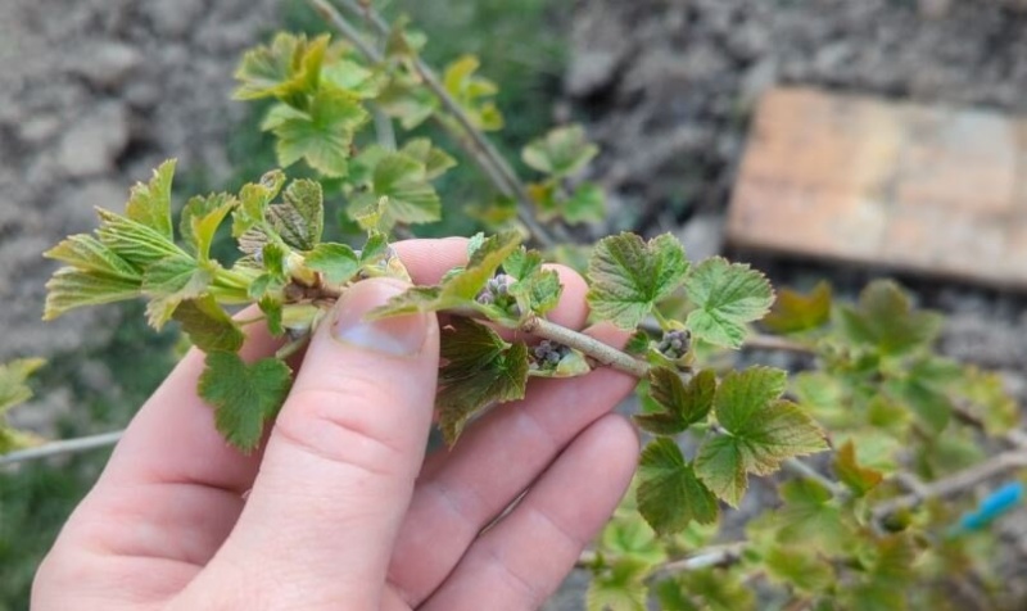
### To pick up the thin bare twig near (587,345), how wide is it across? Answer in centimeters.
0.3 centimetres

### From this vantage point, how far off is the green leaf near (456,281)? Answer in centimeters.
27.6 centimetres

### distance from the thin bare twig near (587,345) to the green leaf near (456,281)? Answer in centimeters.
4.4 centimetres

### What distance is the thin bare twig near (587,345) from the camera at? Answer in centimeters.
31.2 centimetres

